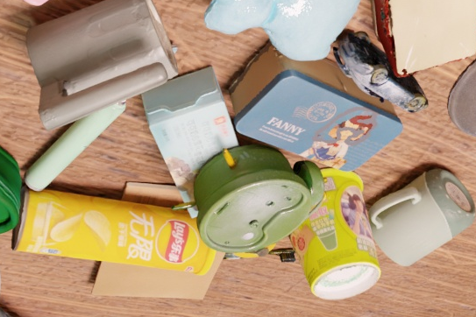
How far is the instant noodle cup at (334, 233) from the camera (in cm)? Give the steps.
Opposite edges: (322, 168), (349, 297)
Real size parallel to the image plane: about 15.3 cm
Apparent size = sqrt((349 - 322)^2 + (297 - 168)^2) = 132 px
Focal length: about 800 px
Distance from the camera = focal length * real size / apparent size = 800 * 15.3 / 132 = 92.7 cm
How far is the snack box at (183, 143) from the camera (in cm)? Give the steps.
Opposite edges: (152, 89), (193, 200)
Real size parallel to the image plane: about 12.0 cm
Apparent size = sqrt((193 - 152)^2 + (200 - 89)^2) = 118 px
Distance from the camera = focal length * real size / apparent size = 800 * 12.0 / 118 = 81.4 cm
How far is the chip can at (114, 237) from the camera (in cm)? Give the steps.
Opposite edges: (16, 228), (216, 254)
Real size parallel to the image plane: about 21.8 cm
Apparent size = sqrt((216 - 16)^2 + (254 - 228)^2) = 202 px
Distance from the camera = focal length * real size / apparent size = 800 * 21.8 / 202 = 86.3 cm
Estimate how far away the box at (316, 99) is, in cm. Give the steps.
Opposite edges: (238, 75), (398, 135)
Real size parallel to the image plane: about 16.8 cm
Apparent size = sqrt((398 - 238)^2 + (135 - 75)^2) = 171 px
Distance from the camera = focal length * real size / apparent size = 800 * 16.8 / 171 = 78.6 cm
